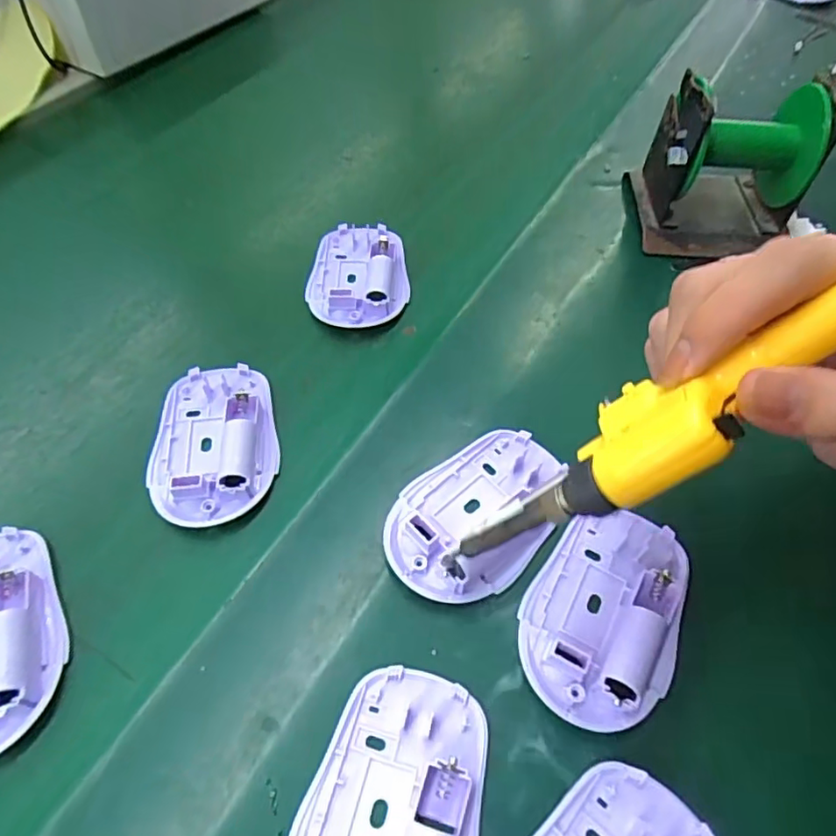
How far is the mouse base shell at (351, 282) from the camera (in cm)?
37.4
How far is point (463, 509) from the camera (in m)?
0.27
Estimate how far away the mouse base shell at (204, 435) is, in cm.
30.0
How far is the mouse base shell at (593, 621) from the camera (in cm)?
24.9
